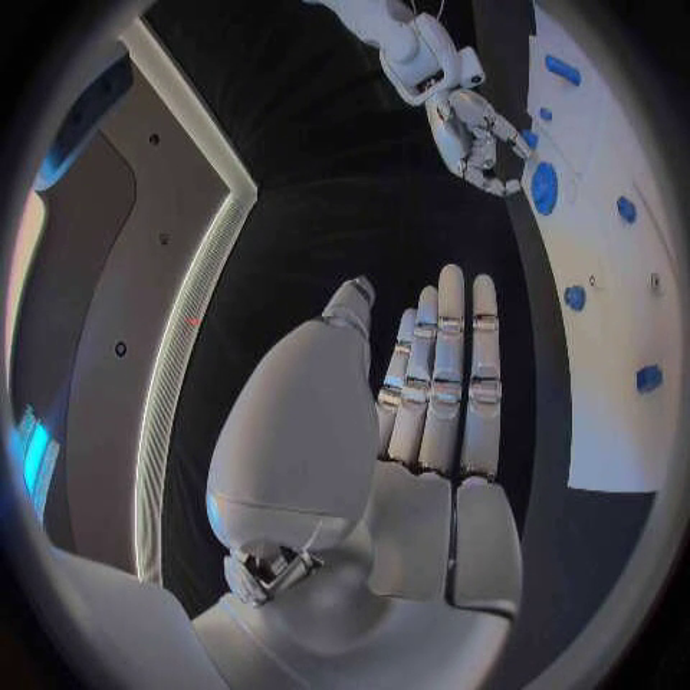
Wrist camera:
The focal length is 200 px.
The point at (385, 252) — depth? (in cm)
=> 81
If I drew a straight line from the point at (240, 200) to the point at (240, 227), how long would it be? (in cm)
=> 24
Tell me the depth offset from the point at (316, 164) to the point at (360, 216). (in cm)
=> -33
